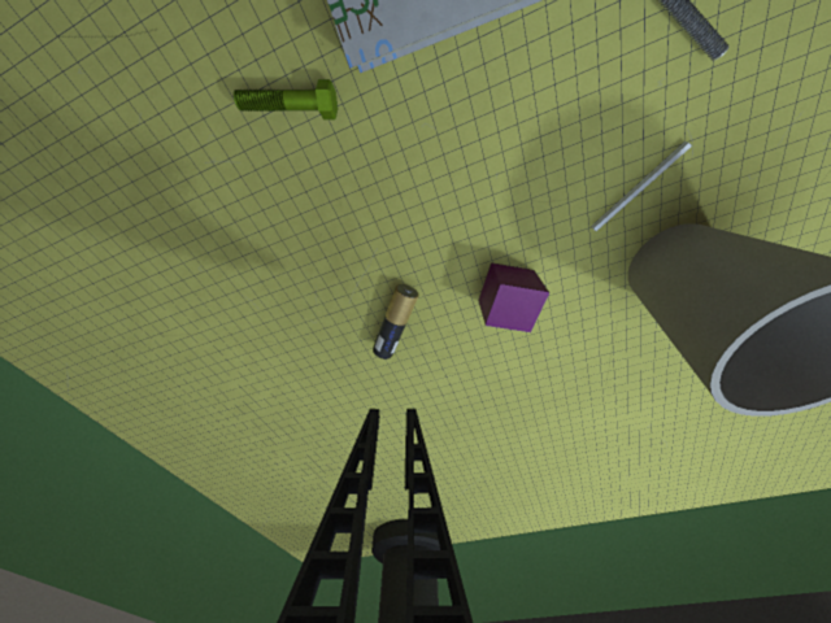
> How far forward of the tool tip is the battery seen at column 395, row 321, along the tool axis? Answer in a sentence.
For the fingertips to be even with the battery seen at column 395, row 321, the arm must advance 6.2 centimeters.
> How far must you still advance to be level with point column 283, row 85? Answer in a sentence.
Projected onto the approach axis, the distance from the fingertips to point column 283, row 85 comes to 7.7 centimeters.
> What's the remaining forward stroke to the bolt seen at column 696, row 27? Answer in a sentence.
The axial distance from the jaws to the bolt seen at column 696, row 27 is 6.8 centimeters.
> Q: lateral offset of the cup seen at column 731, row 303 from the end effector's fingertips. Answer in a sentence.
Seen from the wrist camera, the cup seen at column 731, row 303 is offset from the fingertips by 12.7 centimeters to the right.
